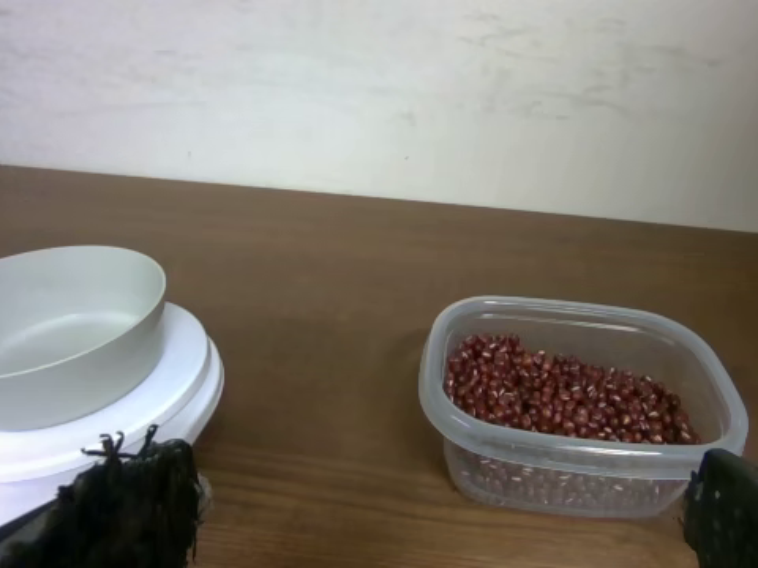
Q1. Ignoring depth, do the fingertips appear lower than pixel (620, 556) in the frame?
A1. no

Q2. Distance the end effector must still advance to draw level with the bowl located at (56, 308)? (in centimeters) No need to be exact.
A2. 20 cm

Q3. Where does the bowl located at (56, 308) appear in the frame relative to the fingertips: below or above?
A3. above

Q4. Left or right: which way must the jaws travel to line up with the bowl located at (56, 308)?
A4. left

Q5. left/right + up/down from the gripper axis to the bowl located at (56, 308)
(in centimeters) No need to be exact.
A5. 24 cm to the left, 7 cm down

